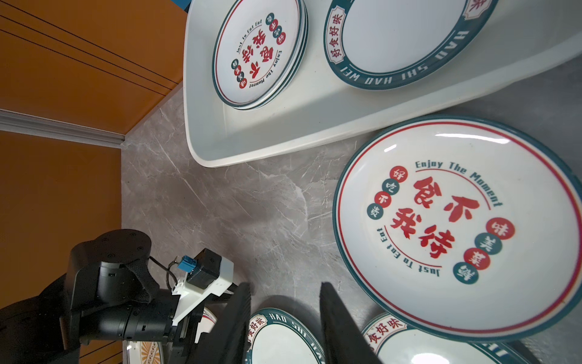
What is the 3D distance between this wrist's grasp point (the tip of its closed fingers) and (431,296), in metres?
0.197

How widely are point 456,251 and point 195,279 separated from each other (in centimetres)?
28.5

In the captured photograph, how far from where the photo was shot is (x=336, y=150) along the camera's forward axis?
28.9cm

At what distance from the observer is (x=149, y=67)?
1.743 ft

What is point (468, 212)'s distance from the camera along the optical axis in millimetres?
200

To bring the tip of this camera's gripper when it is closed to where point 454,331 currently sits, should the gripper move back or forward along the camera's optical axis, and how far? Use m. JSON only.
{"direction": "forward", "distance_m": 0.092}

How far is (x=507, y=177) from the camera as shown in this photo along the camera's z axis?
0.185 meters

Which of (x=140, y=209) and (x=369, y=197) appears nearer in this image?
(x=369, y=197)

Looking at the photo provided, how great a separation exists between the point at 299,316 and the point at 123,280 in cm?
23.2

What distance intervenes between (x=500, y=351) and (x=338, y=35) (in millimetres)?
363

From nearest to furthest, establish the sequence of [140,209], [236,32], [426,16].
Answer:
1. [426,16]
2. [236,32]
3. [140,209]

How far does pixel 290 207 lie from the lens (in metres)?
0.326

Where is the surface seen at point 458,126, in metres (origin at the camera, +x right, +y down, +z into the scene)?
(0.172, -0.046, 0.201)

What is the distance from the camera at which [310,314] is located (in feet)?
0.968

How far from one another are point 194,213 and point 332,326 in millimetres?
463

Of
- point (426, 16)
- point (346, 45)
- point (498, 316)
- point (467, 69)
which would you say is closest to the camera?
point (498, 316)

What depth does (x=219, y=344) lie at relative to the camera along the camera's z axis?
6.1cm

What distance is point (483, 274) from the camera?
188mm

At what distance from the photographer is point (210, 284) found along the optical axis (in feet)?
0.823

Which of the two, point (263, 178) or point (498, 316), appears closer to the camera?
point (498, 316)

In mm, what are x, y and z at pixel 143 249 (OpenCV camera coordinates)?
(-168, 82, 244)

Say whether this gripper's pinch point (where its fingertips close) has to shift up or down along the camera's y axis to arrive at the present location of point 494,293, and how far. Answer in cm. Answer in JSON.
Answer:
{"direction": "down", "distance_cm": 4.7}

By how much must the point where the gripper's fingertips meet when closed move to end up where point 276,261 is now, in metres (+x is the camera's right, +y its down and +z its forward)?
(-0.013, 0.080, 0.240)

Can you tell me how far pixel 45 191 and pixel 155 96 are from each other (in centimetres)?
42.7

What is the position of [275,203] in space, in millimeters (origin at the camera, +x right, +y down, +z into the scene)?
(-16, 43, 344)

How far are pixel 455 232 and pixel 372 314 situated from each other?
0.131 m

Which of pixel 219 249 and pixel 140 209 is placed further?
pixel 140 209
